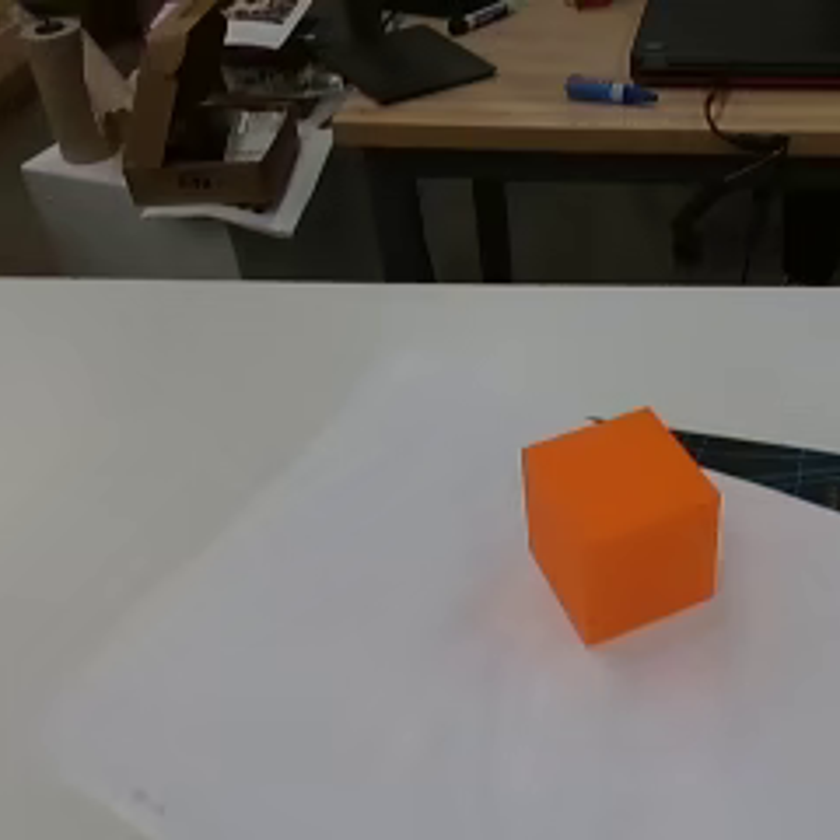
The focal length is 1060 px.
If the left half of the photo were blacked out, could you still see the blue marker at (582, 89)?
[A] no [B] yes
[B] yes
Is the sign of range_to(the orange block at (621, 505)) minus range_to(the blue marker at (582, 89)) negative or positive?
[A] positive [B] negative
[B] negative
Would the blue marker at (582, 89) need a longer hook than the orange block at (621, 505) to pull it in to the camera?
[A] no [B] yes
[B] yes
